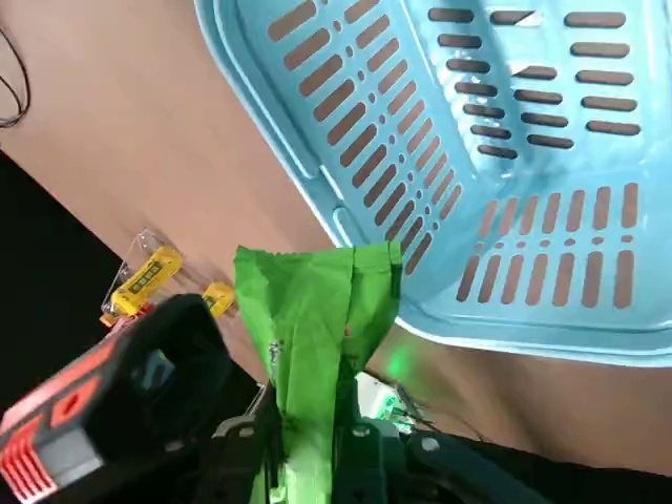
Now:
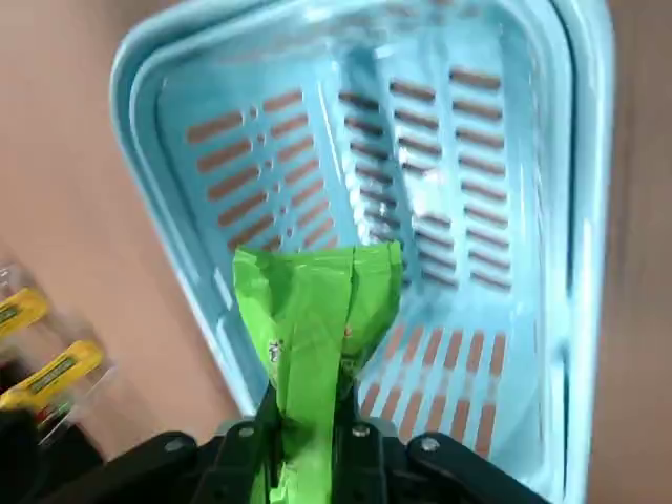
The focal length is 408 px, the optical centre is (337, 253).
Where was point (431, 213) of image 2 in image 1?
[531, 69]
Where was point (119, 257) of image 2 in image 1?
[228, 199]
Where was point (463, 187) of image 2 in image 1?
[568, 24]
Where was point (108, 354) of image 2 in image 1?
hidden
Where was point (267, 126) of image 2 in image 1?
[340, 11]
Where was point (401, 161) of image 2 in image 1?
[490, 15]
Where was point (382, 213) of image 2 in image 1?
[475, 84]
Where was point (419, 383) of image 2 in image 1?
[541, 249]
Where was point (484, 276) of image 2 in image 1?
[604, 127]
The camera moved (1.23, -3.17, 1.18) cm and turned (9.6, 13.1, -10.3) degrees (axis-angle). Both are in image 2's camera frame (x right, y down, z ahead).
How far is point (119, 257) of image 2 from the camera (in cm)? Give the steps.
Match in image 1: (228, 199)
Lens distortion: small
Without the rotation = (228, 199) rotated by (-9.6, -13.1, 10.3) degrees = (129, 237)
Parallax in y = 237 - 257 = -20 px
Pixels from centre = 237 - 253 = -16 px
Depth = (focal length · move down - pixels from centre · move ahead) / parallax = (408 · (-3.17) - (-16) · 1.18) / (-20) = (-1293.36 - (-18.88)) / (-20) = -1274.48 / (-20) = 63.7 cm
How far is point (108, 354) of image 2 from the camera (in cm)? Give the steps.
Match in image 1: hidden, so can't triangulate
Estimated depth ≈ 83.8 cm
